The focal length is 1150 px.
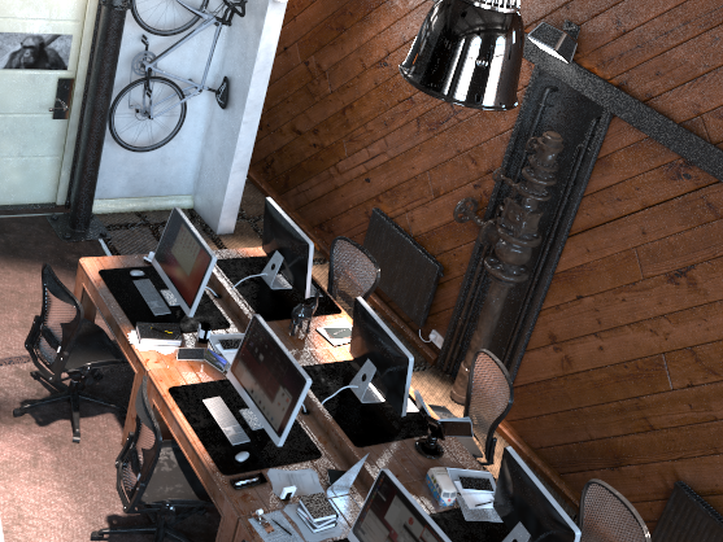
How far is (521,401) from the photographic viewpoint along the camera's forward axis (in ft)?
29.3

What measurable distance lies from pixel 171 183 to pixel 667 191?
500 cm

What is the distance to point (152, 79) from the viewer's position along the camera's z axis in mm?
9848

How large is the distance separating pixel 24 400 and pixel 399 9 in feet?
14.6

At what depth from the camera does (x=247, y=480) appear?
6.69 meters

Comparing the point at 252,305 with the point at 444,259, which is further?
the point at 444,259

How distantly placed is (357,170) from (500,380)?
319 centimetres

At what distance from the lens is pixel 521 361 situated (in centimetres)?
889

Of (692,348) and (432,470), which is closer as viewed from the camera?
(432,470)

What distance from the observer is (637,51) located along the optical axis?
7679mm

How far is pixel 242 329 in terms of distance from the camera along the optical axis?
8049 mm

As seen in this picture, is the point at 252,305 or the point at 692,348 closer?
the point at 692,348

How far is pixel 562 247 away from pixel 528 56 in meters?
1.43

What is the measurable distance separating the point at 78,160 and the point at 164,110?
0.95m

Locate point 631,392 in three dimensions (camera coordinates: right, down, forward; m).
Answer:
(1.86, 0.83, 8.02)

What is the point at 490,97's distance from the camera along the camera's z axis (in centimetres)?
398

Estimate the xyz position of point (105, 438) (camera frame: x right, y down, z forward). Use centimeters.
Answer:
(-172, 113, 784)

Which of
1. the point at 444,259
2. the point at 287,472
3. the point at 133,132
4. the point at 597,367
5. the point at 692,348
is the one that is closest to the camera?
the point at 287,472

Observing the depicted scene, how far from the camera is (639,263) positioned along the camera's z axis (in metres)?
7.86

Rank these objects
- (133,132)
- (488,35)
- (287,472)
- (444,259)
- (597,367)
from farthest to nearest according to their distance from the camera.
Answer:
(133,132) → (444,259) → (597,367) → (287,472) → (488,35)

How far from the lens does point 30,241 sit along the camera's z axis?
9.75 m

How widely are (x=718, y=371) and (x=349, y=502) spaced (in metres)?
2.53

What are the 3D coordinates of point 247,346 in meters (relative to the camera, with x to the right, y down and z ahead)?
(-0.71, 0.47, 7.22)
